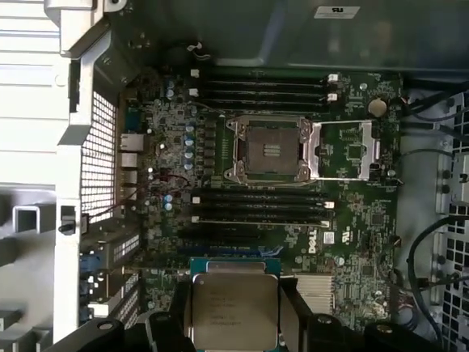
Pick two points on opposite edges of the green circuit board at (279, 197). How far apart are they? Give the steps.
Physical size: about 28.0 cm
Opposite edges: (147, 192), (396, 202)
Size in the image = sqrt((396 - 147)^2 + (202 - 192)^2) = 249 px
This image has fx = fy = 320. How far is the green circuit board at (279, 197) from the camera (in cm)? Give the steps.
Depth = focal length * physical size / size in the image = 320 * 28.0 / 249 = 36.0 cm
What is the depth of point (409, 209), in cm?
37.3
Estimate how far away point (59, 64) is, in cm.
22.2
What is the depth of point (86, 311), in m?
0.249
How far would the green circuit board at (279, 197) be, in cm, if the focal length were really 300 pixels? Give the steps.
Depth = focal length * physical size / size in the image = 300 * 28.0 / 249 = 33.7 cm
